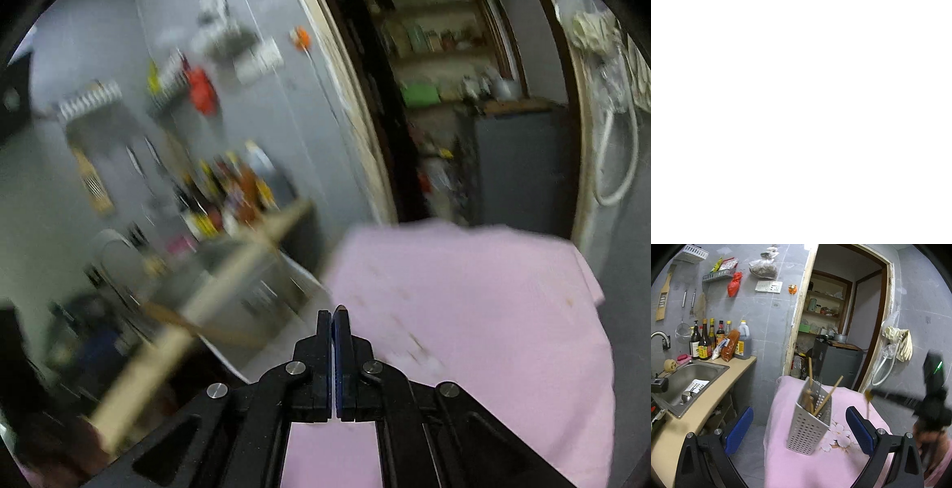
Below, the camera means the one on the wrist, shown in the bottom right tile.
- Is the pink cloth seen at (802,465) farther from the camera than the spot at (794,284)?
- no
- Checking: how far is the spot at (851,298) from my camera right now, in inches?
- 61.1 in
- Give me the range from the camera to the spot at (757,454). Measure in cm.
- 79.9 cm
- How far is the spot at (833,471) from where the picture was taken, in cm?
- 21.1 cm
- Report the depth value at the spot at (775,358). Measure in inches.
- 31.5 in
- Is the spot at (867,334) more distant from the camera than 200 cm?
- no
